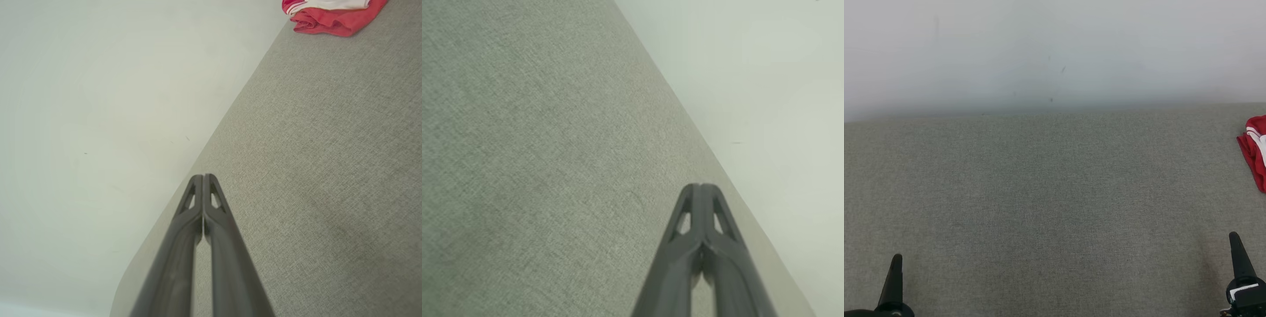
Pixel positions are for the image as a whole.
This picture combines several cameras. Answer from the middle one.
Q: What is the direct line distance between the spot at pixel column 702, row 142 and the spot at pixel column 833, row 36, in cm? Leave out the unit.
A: 32.4
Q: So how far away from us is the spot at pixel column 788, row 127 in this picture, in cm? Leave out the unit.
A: 61.1
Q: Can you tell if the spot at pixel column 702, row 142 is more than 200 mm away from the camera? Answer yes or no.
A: Yes
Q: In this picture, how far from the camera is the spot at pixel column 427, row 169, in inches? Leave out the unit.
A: 6.1
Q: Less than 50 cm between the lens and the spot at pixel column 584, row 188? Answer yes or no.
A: Yes
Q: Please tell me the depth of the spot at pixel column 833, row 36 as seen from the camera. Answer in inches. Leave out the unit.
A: 20.4
